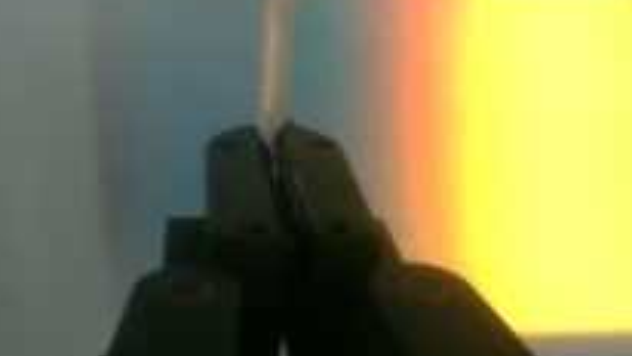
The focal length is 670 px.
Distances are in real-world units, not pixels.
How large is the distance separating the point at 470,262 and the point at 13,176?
0.090 m

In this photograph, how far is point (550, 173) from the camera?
110 millimetres

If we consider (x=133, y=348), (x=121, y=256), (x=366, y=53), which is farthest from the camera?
(x=121, y=256)

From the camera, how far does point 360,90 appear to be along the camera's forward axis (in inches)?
3.96

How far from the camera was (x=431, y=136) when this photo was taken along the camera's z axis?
10.5 centimetres

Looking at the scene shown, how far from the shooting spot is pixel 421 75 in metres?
0.101

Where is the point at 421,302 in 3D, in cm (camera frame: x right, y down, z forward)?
(1.0, 1.2, 6.8)

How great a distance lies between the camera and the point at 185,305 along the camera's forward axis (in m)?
0.063

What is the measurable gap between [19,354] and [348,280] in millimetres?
96

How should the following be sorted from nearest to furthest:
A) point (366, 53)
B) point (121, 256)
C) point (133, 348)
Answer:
point (133, 348) → point (366, 53) → point (121, 256)

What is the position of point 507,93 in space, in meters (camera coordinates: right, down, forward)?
(0.028, -0.013, 0.105)

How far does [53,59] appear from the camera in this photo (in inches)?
5.19

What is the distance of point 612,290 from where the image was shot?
0.121m

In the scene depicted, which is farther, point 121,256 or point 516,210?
point 121,256

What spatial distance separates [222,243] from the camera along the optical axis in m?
0.072

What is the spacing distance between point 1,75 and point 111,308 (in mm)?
57

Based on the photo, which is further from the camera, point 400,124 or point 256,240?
point 400,124

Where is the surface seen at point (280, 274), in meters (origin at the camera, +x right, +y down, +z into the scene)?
(-0.004, 0.010, 0.073)

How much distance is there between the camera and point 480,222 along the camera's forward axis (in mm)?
113

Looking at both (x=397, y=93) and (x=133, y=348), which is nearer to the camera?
(x=133, y=348)

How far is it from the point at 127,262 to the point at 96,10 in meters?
0.056

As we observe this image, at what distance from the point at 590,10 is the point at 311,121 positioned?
0.043 m
